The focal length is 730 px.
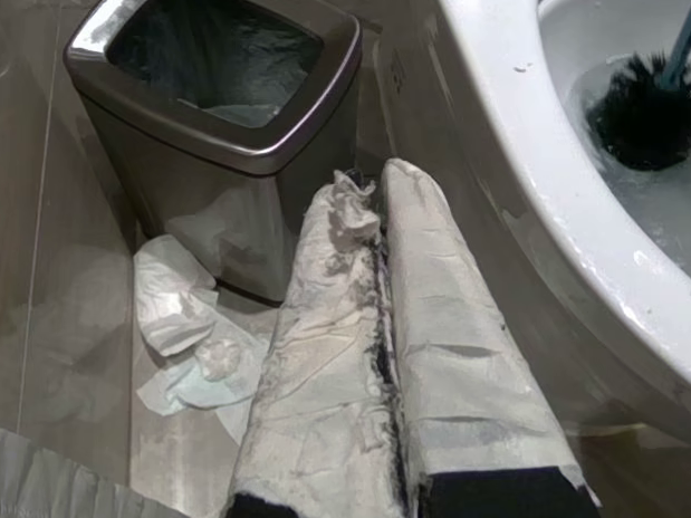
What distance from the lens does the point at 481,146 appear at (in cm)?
46.9

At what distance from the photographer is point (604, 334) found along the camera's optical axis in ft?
1.349

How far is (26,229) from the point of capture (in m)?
0.556

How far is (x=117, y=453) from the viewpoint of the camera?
29.53 inches

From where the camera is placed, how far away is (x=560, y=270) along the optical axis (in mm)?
420

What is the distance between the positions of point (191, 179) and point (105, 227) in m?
0.178

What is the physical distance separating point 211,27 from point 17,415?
43.2 cm

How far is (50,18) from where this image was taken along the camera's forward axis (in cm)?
66.8

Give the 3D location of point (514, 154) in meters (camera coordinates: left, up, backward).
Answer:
(-0.100, 0.063, -0.437)

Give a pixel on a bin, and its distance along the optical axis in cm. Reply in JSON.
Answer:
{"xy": [213, 140], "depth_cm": 60.3}

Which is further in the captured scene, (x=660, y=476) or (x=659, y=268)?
(x=660, y=476)

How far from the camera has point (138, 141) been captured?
66.1 centimetres

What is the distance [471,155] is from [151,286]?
50.9cm

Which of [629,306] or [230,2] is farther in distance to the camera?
[230,2]

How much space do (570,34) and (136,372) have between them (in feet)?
1.888

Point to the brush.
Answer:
(649, 113)

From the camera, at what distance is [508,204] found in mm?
451

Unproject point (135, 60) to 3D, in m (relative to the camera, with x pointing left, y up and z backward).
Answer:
(0.210, 0.200, -0.716)

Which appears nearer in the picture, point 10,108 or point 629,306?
point 629,306
